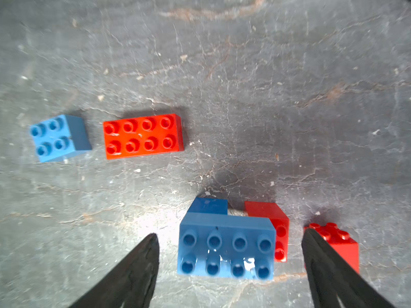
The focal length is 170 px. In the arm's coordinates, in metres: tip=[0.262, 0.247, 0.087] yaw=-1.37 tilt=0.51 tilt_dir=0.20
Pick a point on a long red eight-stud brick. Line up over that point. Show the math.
Long red eight-stud brick: at (143, 136)
Where the gripper would land: (229, 233)
Gap right in the picture ≈ -0.077 m
Gap up in the picture ≈ 0.064 m
Picture right, in the arm's axes = (cos(yaw), sin(yaw)) = (cos(-1.37), sin(-1.37)) = (0.199, -0.980)
Picture up, in the arm's axes = (-sin(yaw), cos(yaw)) = (0.980, 0.199)
Move = gap right · picture right + gap up · picture up = -0.077 · (0.199, -0.980) + 0.064 · (0.980, 0.199) = (0.047, 0.088) m
Target = tip + move = (0.262, 0.247) + (0.047, 0.088) = (0.309, 0.335) m
Distance to move = √(0.047² + 0.088²) = 0.100 m
Lined up to begin with (within 0.02 m)? 0.100 ≥ 0.02, so no
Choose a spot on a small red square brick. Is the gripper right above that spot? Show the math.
Small red square brick: at (338, 242)
Where the gripper would land: (229, 233)
Gap right in the picture ≈ 0.089 m
Gap up in the picture ≈ -0.019 m
Picture right, in the arm's axes = (cos(yaw), sin(yaw)) = (cos(-1.37), sin(-1.37)) = (0.199, -0.980)
Picture up, in the arm's axes = (-sin(yaw), cos(yaw)) = (0.980, 0.199)
Move = gap right · picture right + gap up · picture up = 0.089 · (0.199, -0.980) + (-0.019) · (0.980, 0.199) = (-0.001, -0.091) m
Target = tip + move = (0.262, 0.247) + (-0.001, -0.091) = (0.261, 0.156) m
Distance to move = √((-0.001)² + (-0.091)²) = 0.091 m
Lined up (within 0.02 m)? 0.091 ≥ 0.02, so no
